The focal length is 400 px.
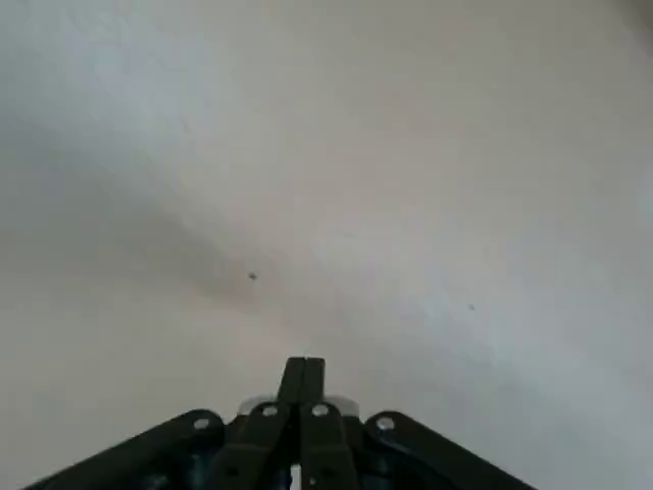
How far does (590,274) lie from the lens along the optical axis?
0.855 ft

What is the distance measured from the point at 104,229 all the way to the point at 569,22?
301 millimetres

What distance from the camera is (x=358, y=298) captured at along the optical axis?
0.244 meters

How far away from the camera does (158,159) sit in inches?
8.67

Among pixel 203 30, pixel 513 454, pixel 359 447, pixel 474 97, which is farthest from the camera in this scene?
pixel 513 454

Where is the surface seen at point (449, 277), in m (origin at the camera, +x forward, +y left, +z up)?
(0.250, -0.076, -0.017)

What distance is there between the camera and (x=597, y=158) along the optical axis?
251mm

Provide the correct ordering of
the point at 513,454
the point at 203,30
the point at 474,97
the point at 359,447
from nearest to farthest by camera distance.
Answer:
the point at 359,447, the point at 203,30, the point at 474,97, the point at 513,454

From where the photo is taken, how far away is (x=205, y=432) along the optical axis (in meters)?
0.101

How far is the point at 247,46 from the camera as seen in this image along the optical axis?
0.716ft

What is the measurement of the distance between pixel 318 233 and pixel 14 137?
172 mm

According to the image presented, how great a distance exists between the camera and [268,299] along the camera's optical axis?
0.780ft

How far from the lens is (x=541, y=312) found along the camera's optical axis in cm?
26.0

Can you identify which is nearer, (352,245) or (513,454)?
(352,245)

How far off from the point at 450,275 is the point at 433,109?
10.1 cm

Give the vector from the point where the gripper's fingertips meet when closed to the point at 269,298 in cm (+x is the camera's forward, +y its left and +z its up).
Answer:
(8.2, 2.7, 2.2)

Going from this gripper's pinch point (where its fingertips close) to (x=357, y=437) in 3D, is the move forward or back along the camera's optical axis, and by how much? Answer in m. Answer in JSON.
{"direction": "back", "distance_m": 0.052}

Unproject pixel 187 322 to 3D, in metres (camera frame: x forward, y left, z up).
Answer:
(0.234, 0.083, -0.042)

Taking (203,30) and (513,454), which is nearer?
(203,30)

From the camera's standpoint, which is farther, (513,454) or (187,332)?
(513,454)

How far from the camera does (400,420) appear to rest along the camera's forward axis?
0.334 feet

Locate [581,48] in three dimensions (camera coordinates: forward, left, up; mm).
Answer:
(241, -155, 124)

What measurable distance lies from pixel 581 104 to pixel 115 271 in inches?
11.77

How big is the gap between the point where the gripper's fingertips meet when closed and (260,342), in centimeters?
9.1

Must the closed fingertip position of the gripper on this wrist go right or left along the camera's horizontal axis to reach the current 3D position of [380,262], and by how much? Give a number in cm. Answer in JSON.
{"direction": "right", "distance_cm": 4.0}

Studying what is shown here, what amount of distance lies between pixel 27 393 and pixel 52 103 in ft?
0.541

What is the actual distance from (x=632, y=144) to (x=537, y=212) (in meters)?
0.077
